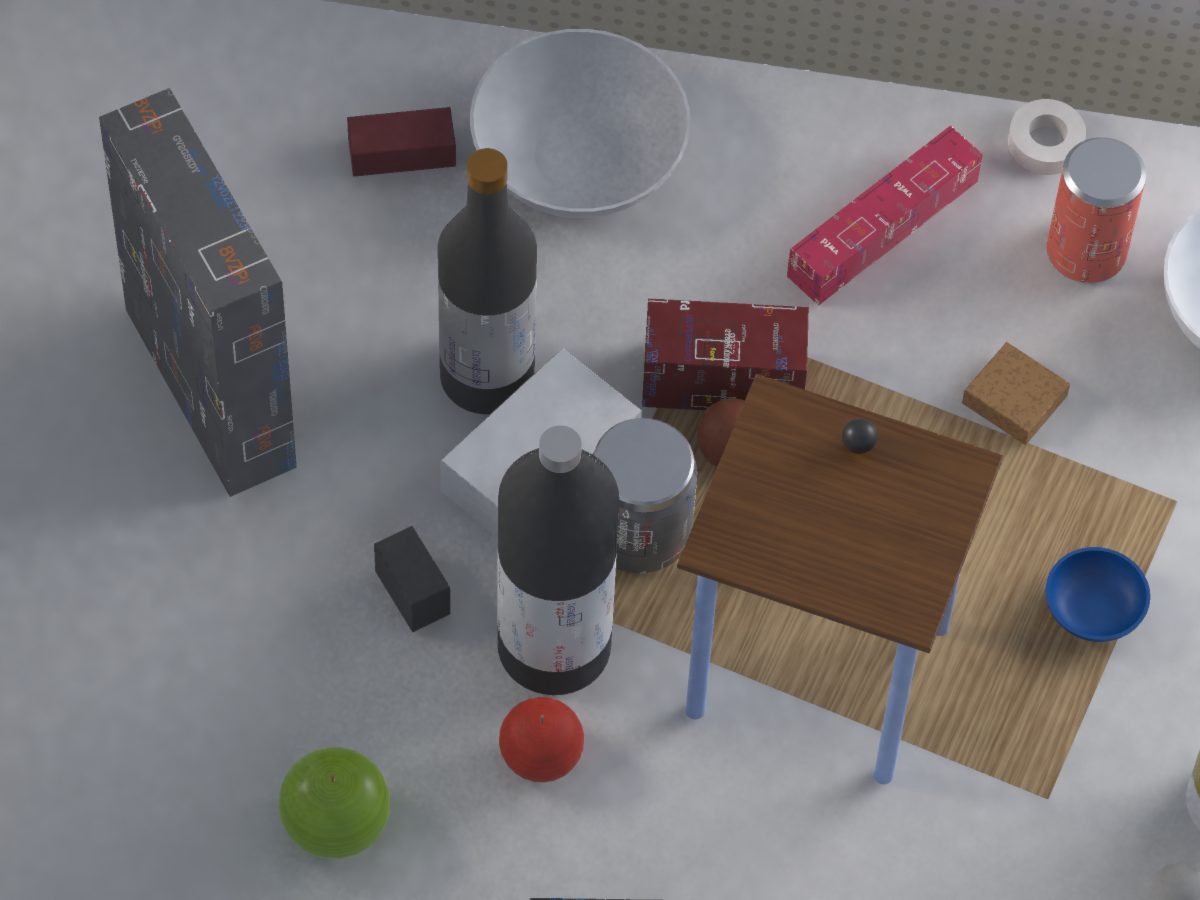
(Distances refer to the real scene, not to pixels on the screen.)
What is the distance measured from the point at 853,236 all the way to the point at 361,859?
25.88 inches

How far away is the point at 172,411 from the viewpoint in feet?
11.105

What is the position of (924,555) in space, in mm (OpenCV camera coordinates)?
(232, 75, 3045)

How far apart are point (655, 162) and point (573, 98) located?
96 mm

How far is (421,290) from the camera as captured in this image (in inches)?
135.69

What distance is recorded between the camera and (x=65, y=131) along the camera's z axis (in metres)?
3.515

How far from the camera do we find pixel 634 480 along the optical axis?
323.6cm

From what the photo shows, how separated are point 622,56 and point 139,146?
1.656 ft

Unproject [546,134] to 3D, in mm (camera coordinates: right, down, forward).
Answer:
(-44, -261, 3520)

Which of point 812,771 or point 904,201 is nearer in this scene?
point 812,771

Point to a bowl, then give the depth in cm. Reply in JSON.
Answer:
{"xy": [582, 121], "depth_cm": 352.7}

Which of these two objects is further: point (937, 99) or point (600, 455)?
point (937, 99)

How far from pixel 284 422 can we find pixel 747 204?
1.492 ft

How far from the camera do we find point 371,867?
3.192 metres

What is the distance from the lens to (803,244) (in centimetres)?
342.6

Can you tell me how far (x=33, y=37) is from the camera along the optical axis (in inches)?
140.22

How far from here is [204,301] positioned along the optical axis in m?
3.112

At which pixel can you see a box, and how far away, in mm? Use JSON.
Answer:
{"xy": [412, 579], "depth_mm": 3262}
